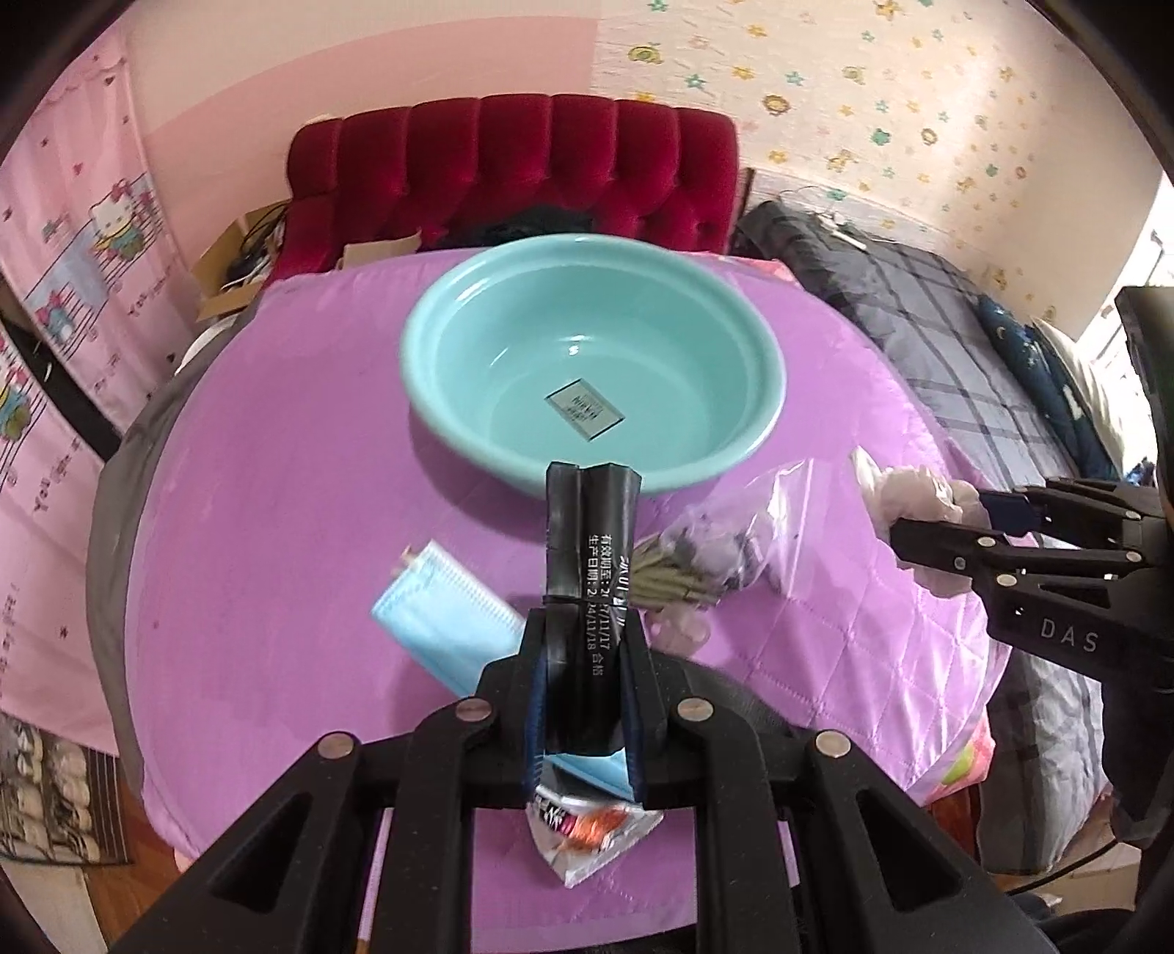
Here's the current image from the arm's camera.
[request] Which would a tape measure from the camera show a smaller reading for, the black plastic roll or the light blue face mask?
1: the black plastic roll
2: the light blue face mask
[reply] 1
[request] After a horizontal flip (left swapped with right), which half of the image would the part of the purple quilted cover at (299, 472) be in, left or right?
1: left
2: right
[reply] 2
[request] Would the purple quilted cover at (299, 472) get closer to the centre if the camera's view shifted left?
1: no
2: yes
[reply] 2
